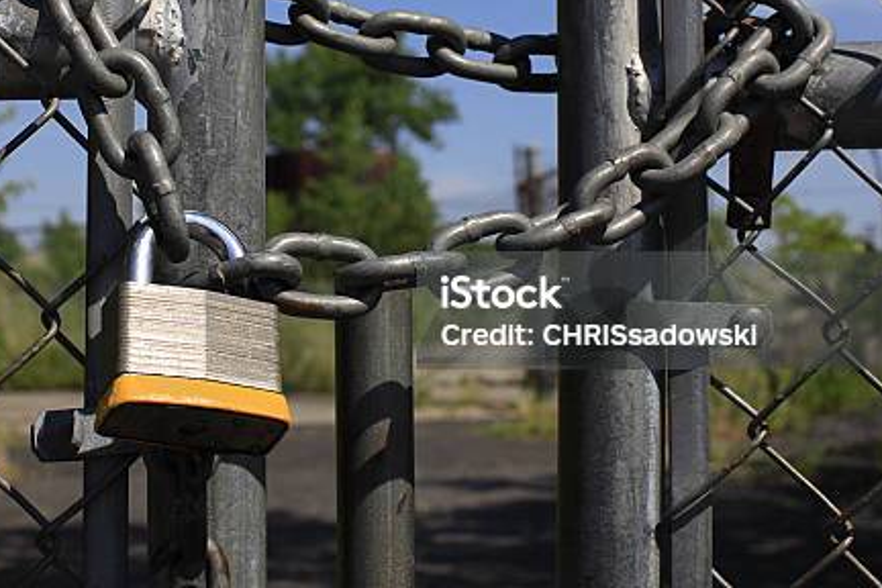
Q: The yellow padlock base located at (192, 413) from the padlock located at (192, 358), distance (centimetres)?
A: 1.7
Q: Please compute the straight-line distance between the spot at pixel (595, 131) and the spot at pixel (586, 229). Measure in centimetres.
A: 5.4
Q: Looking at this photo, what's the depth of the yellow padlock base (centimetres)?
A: 65.5
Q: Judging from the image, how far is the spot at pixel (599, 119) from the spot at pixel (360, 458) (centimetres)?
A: 14.1
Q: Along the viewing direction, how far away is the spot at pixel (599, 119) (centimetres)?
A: 74.4
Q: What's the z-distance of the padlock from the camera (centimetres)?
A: 65.5
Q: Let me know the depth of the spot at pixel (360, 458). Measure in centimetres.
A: 73.4
